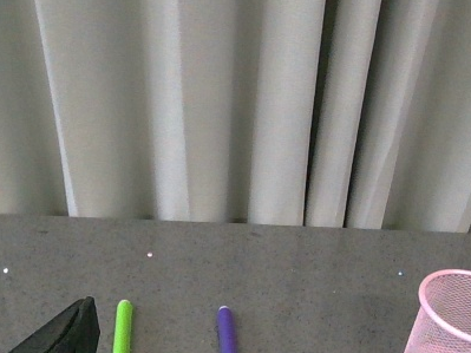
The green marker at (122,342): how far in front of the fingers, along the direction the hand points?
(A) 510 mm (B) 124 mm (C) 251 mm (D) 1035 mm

(C)

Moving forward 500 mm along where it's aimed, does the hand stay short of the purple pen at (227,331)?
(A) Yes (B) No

(B)

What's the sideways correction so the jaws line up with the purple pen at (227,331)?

left by 19 mm

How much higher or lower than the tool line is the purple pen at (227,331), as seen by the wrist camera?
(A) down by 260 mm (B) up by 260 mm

(A)

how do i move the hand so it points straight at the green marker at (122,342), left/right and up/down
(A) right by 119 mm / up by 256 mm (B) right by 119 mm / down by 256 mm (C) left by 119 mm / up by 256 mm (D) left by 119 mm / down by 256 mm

(D)

